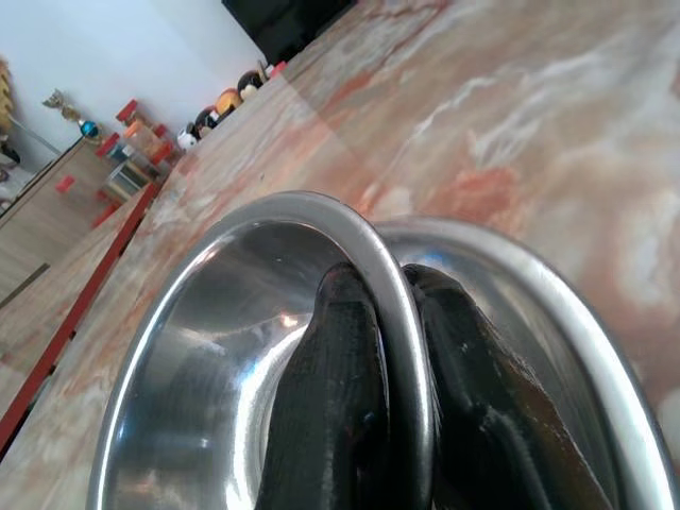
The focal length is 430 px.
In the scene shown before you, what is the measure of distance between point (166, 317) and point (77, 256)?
997 millimetres

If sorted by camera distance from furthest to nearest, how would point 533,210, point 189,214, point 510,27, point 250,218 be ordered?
point 189,214 > point 510,27 > point 533,210 > point 250,218

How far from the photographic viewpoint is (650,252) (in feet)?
0.46

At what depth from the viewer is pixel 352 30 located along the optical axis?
0.62 metres

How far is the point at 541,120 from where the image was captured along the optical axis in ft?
0.72

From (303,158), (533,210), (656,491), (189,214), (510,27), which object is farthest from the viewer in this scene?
(189,214)

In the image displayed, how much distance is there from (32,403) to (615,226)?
0.69 metres

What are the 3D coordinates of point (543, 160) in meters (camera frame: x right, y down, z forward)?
(0.096, -0.042, 0.201)

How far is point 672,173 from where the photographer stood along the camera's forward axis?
0.16 meters

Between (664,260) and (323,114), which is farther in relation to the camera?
(323,114)

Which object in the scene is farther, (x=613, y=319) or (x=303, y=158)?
(x=303, y=158)

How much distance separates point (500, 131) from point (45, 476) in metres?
0.42

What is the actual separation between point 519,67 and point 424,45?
15.4cm

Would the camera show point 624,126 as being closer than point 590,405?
No

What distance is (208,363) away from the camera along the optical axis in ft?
0.51

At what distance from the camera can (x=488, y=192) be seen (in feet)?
0.69

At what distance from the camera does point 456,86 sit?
30.2 centimetres

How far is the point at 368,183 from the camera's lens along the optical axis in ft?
0.97

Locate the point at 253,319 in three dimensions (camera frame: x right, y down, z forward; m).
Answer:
(-0.030, 0.024, 0.154)

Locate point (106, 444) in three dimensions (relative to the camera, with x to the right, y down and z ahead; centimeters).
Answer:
(-7.2, 6.0, 13.4)

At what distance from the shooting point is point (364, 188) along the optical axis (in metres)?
0.29

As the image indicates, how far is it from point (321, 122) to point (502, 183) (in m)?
0.27
